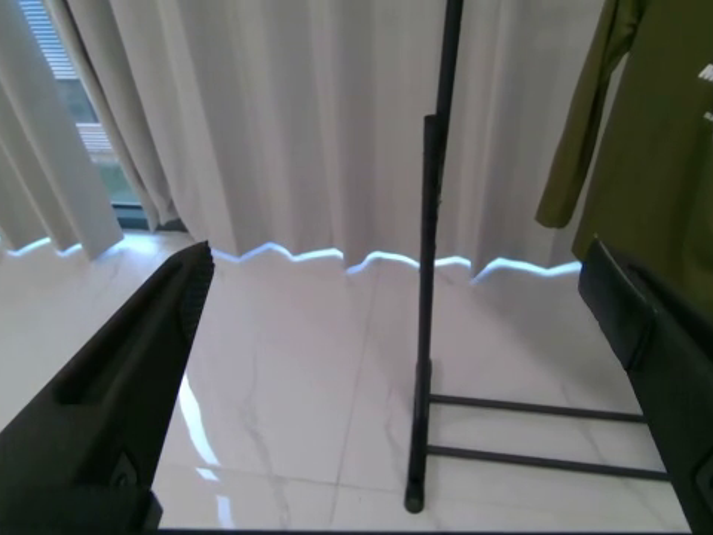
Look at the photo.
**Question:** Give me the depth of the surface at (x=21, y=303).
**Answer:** 61.2 inches.

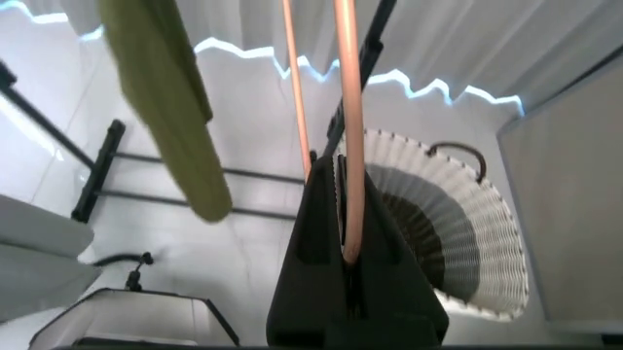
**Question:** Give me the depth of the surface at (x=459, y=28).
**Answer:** 45.2 inches.

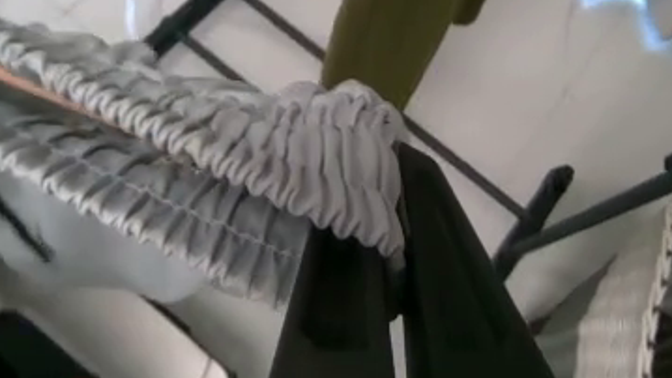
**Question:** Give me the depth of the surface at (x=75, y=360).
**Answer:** 27.3 inches.

